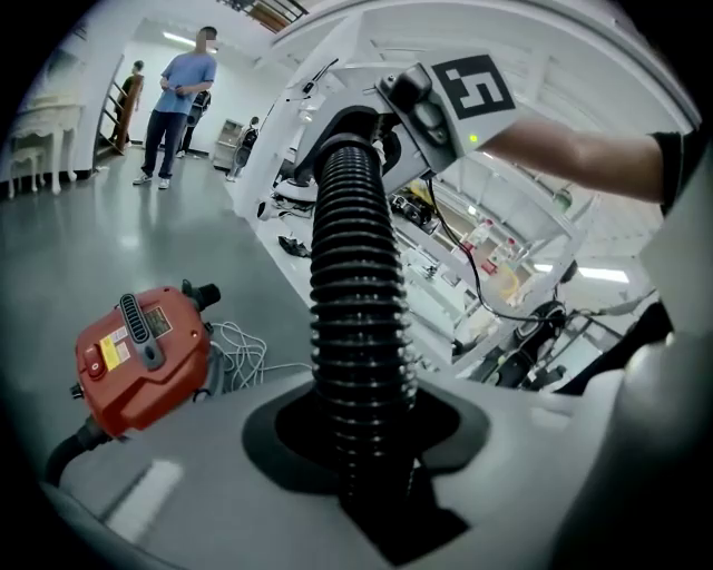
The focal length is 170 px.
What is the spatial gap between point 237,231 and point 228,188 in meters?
1.28

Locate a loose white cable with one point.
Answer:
(243,354)

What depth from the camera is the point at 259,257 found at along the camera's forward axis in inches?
43.88

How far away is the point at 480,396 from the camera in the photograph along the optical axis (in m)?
0.06

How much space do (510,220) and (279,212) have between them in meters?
1.57

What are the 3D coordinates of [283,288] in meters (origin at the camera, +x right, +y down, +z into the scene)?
(-0.504, 0.020, 1.031)

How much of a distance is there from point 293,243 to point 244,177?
2.677 feet

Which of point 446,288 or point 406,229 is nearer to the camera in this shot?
point 406,229

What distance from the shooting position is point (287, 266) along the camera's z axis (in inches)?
56.04

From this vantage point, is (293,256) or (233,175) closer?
(293,256)

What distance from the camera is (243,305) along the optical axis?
2.518 feet

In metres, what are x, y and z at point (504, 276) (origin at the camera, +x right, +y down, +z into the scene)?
(0.677, -0.044, 0.655)

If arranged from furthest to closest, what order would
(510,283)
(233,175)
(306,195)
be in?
(233,175), (306,195), (510,283)

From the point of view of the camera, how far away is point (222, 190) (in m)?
1.61

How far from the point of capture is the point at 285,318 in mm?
866

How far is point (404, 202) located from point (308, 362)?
0.84m

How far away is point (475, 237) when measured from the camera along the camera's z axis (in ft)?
2.11

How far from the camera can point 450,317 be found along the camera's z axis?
1.23 meters
